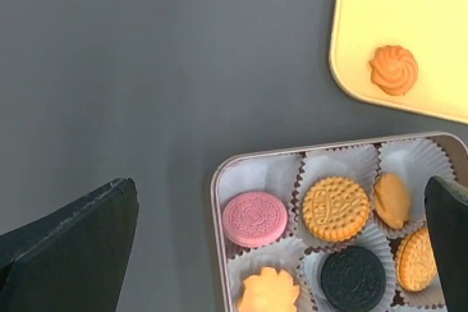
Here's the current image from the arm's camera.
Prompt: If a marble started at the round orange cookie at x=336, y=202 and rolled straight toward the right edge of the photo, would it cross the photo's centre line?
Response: no

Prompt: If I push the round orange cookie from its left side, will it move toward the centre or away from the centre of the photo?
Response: away from the centre

